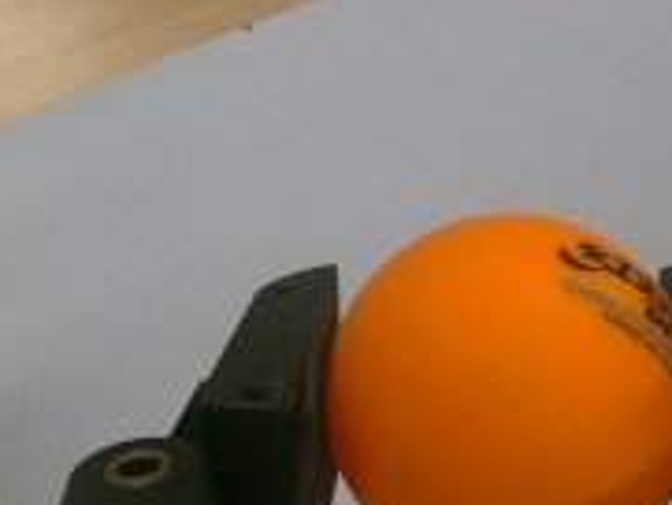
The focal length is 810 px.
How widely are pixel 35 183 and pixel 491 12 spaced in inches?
8.84

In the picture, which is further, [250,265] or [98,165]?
[98,165]

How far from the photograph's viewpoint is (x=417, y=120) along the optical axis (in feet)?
1.14

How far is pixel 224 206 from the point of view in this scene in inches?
12.20

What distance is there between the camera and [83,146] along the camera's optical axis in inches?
12.63

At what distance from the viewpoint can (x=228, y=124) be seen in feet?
1.10

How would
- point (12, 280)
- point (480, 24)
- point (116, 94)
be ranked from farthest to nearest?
point (480, 24) > point (116, 94) > point (12, 280)

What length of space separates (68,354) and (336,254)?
0.321ft

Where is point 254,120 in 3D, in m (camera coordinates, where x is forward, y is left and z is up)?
(0.337, 0.032, 0.052)

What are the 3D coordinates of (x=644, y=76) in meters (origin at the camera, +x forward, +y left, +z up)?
(0.382, -0.148, 0.085)

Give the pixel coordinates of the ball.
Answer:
(510,399)

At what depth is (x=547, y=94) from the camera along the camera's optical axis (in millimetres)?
367

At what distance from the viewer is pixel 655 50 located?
39.6 cm

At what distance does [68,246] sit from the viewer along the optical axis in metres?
0.29

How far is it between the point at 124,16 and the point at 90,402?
0.696 ft

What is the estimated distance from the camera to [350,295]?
0.953ft

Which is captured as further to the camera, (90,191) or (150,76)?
(150,76)

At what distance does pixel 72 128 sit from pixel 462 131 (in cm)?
15.6
